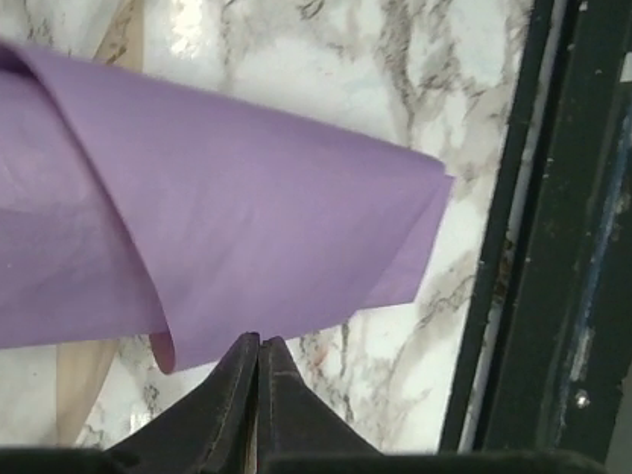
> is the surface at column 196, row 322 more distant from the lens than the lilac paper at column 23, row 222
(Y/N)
Y.
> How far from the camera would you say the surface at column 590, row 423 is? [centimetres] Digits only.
40.1
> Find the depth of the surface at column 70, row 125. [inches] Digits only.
6.0
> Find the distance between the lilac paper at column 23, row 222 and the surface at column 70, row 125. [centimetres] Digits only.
2.8
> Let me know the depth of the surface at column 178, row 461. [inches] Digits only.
2.8
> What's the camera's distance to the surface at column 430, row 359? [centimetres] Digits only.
32.0
